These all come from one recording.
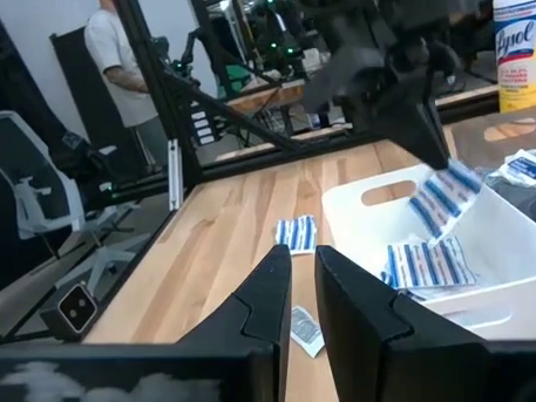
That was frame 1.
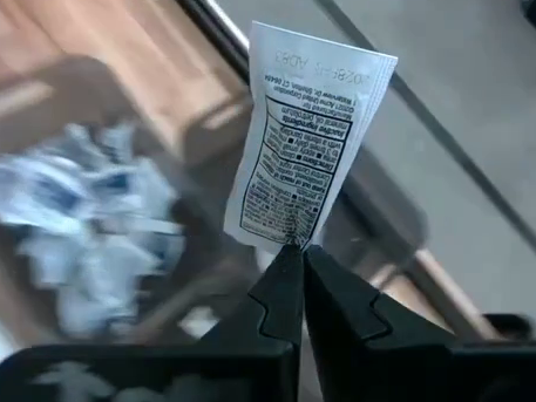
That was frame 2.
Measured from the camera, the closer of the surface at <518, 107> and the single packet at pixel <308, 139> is the single packet at pixel <308, 139>.
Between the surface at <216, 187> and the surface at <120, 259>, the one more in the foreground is the surface at <120, 259>.
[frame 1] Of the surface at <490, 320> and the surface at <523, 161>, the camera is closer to the surface at <490, 320>.
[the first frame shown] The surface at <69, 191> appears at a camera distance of 202.1 centimetres.
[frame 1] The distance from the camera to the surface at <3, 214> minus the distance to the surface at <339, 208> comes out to 237.0 centimetres.
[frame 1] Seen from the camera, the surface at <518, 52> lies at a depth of 56.1 centimetres.
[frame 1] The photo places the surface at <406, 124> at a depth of 29.8 centimetres.
